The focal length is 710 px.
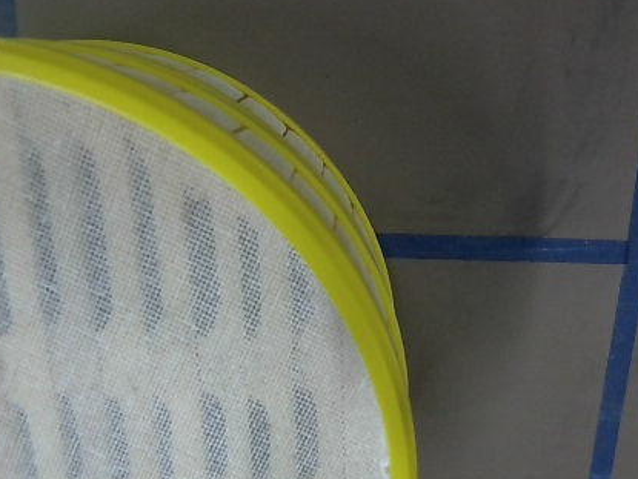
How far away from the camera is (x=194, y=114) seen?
0.490 ft

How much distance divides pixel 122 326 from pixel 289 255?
0.171ft

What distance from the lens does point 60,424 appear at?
209 mm

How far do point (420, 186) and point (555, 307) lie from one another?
7.6 cm

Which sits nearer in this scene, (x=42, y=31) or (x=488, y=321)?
(x=42, y=31)

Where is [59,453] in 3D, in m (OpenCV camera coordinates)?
(-0.077, 0.064, 0.211)

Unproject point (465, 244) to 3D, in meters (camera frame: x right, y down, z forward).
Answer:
(0.058, 0.002, 0.278)

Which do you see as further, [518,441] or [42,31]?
[518,441]

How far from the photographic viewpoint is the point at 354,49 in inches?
10.33

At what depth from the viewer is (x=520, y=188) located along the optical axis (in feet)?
0.893

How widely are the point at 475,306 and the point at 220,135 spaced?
16.7 centimetres

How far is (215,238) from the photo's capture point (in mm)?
192

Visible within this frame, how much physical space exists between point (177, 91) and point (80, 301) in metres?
0.070

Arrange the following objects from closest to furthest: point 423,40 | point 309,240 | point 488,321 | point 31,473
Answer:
point 309,240
point 31,473
point 423,40
point 488,321

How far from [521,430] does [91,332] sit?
187 mm

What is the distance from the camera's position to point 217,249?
0.632 ft

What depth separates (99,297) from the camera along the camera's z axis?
0.199m

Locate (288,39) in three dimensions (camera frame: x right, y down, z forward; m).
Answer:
(-0.011, -0.072, 0.262)

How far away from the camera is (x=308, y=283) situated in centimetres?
19.2

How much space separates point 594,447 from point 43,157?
246mm

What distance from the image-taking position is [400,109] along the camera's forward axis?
26.7 cm

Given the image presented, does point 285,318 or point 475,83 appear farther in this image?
point 475,83

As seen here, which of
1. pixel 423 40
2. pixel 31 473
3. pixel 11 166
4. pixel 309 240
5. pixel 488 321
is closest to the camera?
pixel 309 240
